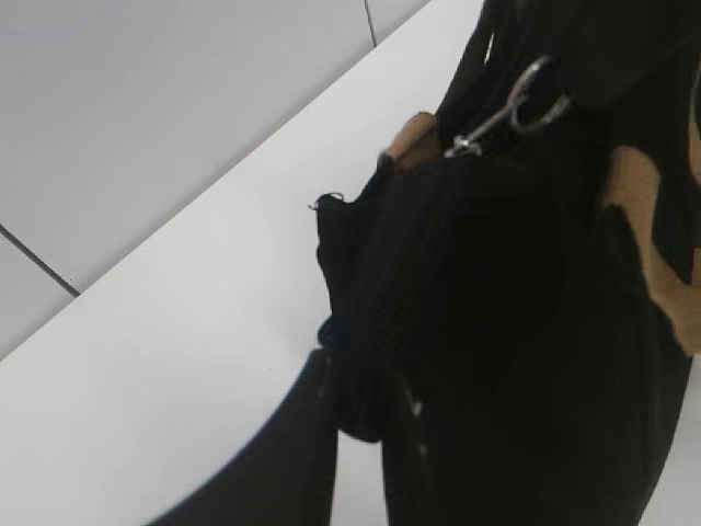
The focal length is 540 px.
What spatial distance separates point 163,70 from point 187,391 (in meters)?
0.248

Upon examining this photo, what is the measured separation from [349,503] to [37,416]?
0.240 meters

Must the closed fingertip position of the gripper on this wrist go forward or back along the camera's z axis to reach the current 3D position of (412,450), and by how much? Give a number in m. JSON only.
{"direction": "back", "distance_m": 0.040}

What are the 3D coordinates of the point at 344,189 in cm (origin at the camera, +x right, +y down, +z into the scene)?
(-0.8, -4.8, 44.1)

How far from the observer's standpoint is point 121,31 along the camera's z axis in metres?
0.386

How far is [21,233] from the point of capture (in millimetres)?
416

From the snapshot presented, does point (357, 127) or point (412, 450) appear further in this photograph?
point (357, 127)

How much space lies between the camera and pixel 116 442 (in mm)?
354

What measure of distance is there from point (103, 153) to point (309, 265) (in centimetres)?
18.9

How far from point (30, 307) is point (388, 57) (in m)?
0.388

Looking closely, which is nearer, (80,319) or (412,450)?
(412,450)

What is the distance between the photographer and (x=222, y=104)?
477 millimetres

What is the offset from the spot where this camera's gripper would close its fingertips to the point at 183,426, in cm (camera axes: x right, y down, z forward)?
(-11.1, 8.2, 22.6)

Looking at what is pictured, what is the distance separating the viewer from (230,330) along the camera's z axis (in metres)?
0.380

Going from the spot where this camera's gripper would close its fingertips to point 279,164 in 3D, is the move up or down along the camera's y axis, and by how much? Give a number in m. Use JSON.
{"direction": "up", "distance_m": 0.106}

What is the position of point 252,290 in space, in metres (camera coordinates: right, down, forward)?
(-0.075, 0.032, 0.398)

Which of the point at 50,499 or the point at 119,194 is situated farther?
the point at 119,194

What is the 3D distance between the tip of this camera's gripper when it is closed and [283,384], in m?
0.237

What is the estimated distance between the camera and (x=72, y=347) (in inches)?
16.21

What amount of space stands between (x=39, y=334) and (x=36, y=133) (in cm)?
15.9

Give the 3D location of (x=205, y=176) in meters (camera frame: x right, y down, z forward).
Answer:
(-0.136, -0.065, 0.495)

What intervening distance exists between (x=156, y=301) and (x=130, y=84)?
0.167 m

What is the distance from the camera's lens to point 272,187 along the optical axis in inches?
18.18

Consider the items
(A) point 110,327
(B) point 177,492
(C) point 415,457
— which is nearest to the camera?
(C) point 415,457

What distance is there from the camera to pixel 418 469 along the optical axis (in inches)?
2.94

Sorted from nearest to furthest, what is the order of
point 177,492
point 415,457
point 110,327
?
1. point 415,457
2. point 177,492
3. point 110,327

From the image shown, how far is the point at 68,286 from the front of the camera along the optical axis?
0.459 meters
